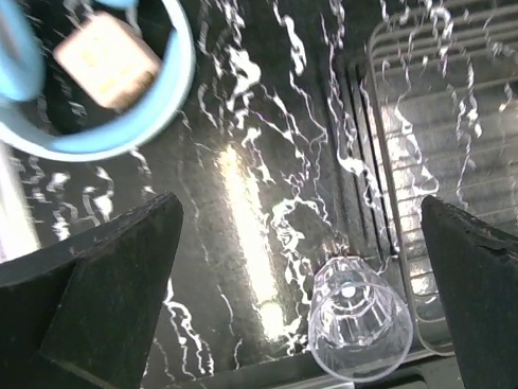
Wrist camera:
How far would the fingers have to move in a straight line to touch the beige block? 25.4 cm.
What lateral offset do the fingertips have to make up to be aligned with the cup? Right 5.2 cm.
